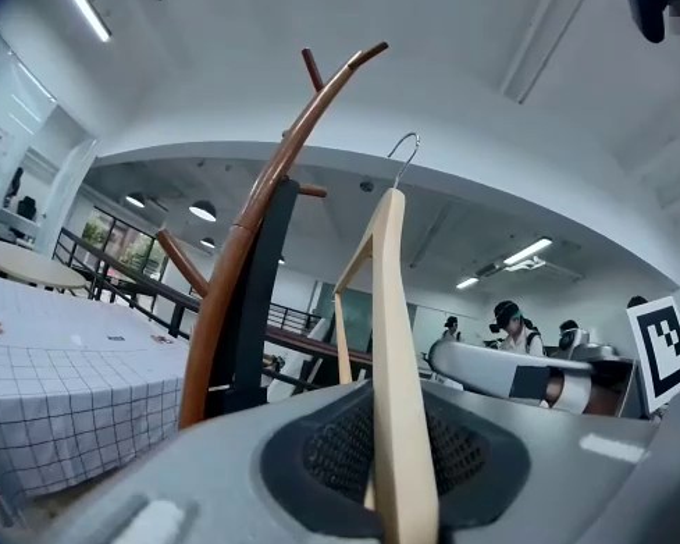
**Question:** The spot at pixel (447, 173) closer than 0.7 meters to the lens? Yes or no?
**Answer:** No

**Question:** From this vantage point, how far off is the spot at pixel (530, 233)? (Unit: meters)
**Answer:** About 2.671 meters

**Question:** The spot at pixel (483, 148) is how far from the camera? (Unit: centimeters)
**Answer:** About 118.2 centimeters

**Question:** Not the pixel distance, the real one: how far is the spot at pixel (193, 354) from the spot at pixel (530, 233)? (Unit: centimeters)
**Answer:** About 426.5 centimeters

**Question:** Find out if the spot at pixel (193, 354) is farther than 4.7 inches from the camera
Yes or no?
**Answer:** Yes

